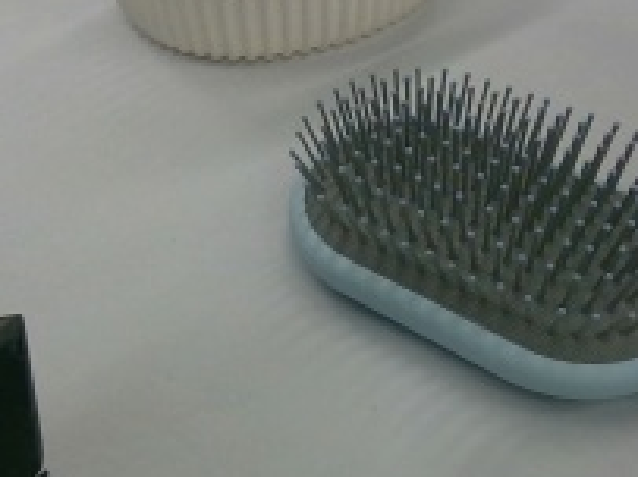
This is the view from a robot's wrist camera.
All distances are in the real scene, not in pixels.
distance from the point at (636, 409) to the point at (218, 268) is roughly 5 inches
From the look of it, the point at (636, 409) is 7 inches from the camera.
The point at (231, 192) sits 9 inches from the camera.
